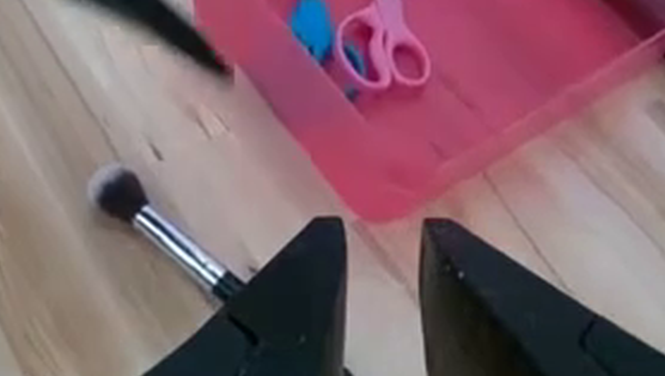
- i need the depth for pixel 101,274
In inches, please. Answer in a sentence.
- The distance from the camera to pixel 101,274 is 13.1 in.
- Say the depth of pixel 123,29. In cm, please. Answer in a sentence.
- The camera is separated from pixel 123,29 by 40.2 cm.
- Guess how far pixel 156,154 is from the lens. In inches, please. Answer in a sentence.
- From the viewpoint of this photo, pixel 156,154 is 14.5 in away.
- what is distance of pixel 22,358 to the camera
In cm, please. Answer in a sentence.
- The camera is separated from pixel 22,358 by 30.9 cm.
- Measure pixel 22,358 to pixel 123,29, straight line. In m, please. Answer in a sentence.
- The distance from pixel 22,358 to pixel 123,29 is 0.177 m.
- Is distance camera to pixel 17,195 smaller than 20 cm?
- no
